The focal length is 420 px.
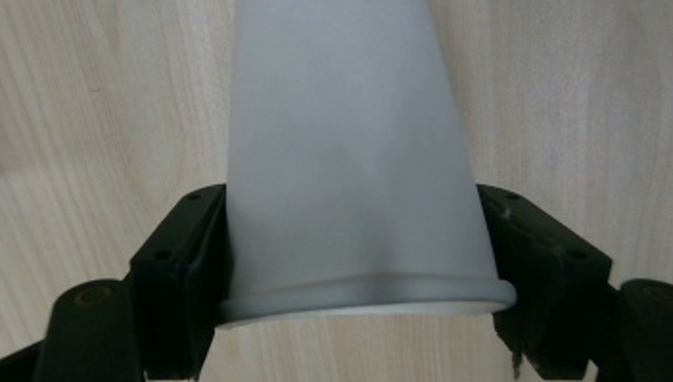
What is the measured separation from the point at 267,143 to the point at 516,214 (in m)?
0.046

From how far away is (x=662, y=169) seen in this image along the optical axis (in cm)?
17.1

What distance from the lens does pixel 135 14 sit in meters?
0.162

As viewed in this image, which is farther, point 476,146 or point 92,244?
point 92,244

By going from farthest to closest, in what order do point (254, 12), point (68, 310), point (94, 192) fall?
point (94, 192) > point (254, 12) > point (68, 310)

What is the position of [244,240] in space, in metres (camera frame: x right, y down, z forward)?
(-0.015, 0.008, 0.068)

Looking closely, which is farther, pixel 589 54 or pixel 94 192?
pixel 94 192

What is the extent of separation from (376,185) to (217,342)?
0.595 ft

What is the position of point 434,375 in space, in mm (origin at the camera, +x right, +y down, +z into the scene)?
(48, 91, 209)

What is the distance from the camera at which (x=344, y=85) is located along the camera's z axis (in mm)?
68

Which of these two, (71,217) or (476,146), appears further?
(71,217)

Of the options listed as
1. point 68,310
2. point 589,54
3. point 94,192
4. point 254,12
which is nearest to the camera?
point 68,310

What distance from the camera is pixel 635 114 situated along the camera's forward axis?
0.541 ft

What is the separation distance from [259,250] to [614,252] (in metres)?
0.177

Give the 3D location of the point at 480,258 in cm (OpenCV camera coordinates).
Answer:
(2.2, 1.0, 6.6)

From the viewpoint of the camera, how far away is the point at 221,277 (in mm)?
75

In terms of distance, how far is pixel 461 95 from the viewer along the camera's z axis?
0.166m

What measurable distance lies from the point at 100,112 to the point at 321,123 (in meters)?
0.150

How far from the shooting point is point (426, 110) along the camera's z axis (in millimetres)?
71

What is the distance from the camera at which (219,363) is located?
0.708ft

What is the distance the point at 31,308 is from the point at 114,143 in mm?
109

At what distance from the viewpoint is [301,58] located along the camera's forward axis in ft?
0.234
